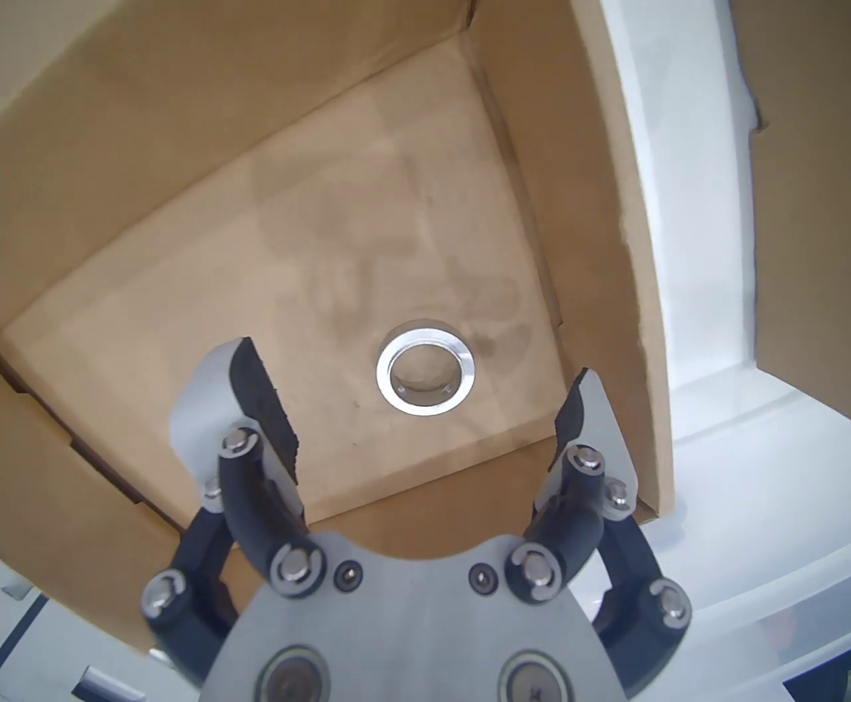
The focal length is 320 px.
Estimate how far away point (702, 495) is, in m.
0.231
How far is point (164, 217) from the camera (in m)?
0.136
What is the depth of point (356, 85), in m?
0.117
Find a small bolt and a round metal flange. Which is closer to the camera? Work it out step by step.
Small bolt: at (294, 569), depth ≈ 5.7 cm
Round metal flange: at (423, 332), depth ≈ 15.1 cm
Compare the depths: 5.7 < 15.1
Closer to the camera: small bolt
